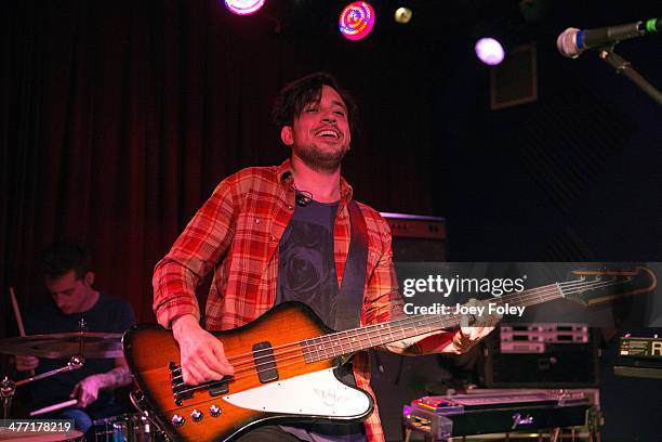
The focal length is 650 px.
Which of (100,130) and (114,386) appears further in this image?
(100,130)

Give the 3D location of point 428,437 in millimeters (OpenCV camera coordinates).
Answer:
(547, 1206, 3646)

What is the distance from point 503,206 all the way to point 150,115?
315cm

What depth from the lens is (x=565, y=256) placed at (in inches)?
212

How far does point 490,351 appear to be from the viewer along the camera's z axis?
3.95 m

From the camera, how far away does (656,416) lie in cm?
471

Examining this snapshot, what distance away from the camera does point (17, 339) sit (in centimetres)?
333

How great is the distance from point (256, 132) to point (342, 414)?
148 inches

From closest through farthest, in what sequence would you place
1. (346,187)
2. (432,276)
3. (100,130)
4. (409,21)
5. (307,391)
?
1. (307,391)
2. (346,187)
3. (432,276)
4. (100,130)
5. (409,21)

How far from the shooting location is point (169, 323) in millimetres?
2096

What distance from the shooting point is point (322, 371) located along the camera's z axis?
211 cm

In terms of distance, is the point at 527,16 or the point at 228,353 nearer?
the point at 228,353

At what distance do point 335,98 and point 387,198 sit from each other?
357 cm

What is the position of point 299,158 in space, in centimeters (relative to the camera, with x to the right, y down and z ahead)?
(-13, -24, 256)

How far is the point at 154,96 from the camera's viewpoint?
5043 millimetres

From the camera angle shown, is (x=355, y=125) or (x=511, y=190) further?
(x=511, y=190)

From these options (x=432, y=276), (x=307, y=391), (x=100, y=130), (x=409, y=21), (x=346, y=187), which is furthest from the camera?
(x=409, y=21)

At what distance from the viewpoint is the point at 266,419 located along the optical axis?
2.01 metres

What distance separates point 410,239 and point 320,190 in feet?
7.67

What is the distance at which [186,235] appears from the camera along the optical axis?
7.45 ft

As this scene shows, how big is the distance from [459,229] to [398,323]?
4161mm

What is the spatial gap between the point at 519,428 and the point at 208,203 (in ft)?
7.86

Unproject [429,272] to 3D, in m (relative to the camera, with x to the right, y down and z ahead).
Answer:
(0.57, 0.30, 3.77)
